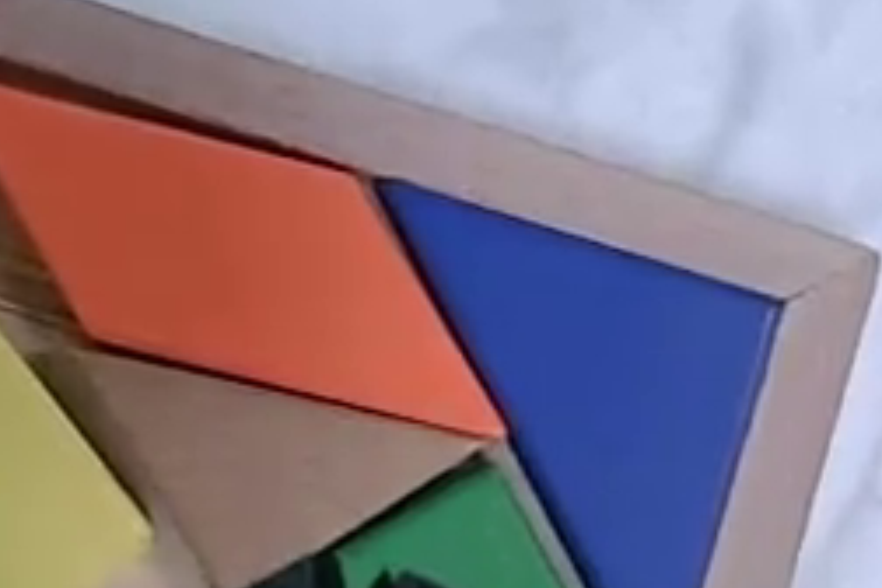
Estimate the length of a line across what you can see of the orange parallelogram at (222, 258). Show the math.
Physical size: about 2.6 cm
Opposite edges: (194, 369), (250, 148)
Apparent size = sqrt((250 - 194)^2 + (369 - 148)^2) = 228 px
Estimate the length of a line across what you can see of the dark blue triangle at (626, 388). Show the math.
Physical size: about 3.6 cm
Opposite edges: (514, 448), (783, 306)
Apparent size = sqrt((783 - 514)^2 + (448 - 306)^2) = 304 px
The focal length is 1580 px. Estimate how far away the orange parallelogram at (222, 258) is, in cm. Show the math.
Distance from the camera = focal length * physical size / apparent size = 1580 * 2.6 / 228 = 18.0 cm
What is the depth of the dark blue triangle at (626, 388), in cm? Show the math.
Distance from the camera = focal length * physical size / apparent size = 1580 * 3.6 / 304 = 18.7 cm
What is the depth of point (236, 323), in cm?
18.3
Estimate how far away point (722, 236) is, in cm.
18.6
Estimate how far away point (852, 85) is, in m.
0.195
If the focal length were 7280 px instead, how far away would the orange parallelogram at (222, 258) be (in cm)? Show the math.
Distance from the camera = focal length * physical size / apparent size = 7280 * 2.6 / 228 = 83.0 cm
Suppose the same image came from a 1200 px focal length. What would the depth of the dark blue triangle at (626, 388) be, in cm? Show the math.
Distance from the camera = focal length * physical size / apparent size = 1200 * 3.6 / 304 = 14.2 cm
